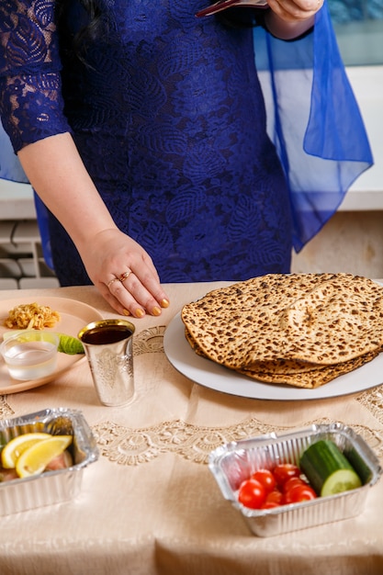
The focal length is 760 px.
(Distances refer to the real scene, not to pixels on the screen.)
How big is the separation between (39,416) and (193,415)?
22 centimetres

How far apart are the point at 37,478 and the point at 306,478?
0.32 meters

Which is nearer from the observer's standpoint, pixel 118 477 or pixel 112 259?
pixel 118 477

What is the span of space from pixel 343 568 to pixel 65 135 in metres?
1.01

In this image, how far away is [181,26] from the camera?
158 centimetres

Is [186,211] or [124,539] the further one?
[186,211]

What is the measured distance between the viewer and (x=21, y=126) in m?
1.49

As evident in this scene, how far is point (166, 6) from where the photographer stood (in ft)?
5.13

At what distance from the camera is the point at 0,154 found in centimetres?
202

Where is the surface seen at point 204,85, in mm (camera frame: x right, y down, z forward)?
(28, -434, 1638)

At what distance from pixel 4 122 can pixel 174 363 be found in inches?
26.4

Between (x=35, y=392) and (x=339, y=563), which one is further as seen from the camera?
(x=35, y=392)

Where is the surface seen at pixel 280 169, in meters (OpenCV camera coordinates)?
(0.22, -0.29, 1.89)

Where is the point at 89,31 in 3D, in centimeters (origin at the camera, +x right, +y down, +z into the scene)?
(-20, -51, 153)

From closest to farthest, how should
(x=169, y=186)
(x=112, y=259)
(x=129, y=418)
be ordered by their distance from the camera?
(x=129, y=418)
(x=112, y=259)
(x=169, y=186)

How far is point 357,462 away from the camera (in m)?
0.91

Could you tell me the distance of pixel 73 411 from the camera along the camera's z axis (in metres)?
1.03

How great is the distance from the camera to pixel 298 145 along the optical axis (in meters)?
1.98

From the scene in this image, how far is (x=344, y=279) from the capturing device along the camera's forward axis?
1.36 meters

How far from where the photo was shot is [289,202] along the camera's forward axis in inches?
78.7

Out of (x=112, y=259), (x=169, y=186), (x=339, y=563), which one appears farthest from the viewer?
(x=169, y=186)

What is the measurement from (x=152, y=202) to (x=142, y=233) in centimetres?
8

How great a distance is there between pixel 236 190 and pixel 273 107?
1.20 ft
